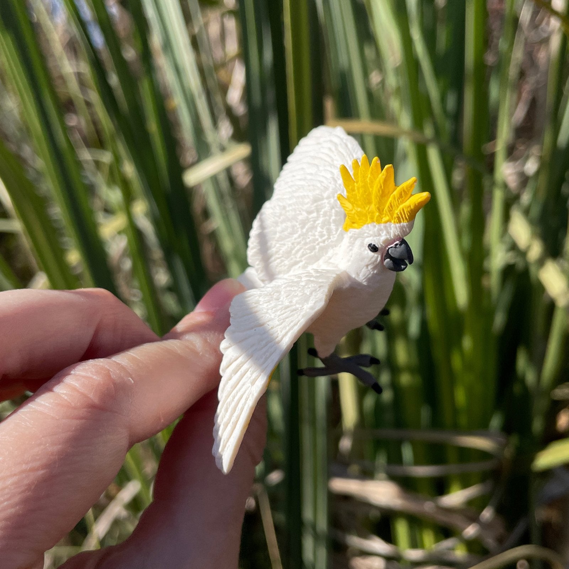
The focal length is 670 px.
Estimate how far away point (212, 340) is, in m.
0.15
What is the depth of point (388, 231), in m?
0.13
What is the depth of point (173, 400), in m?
0.14
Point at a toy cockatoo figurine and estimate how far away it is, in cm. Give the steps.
Pixel: (313, 271)
Edge pixels: (219, 465), (367, 158)
Size in pixels = sqrt((367 - 219)^2 + (465 - 158)^2) = 341 px
True size ≈ 6.7 cm
Depth = focal length * true size / size in pixels = 670 * 6.7 / 341 = 13.2 cm
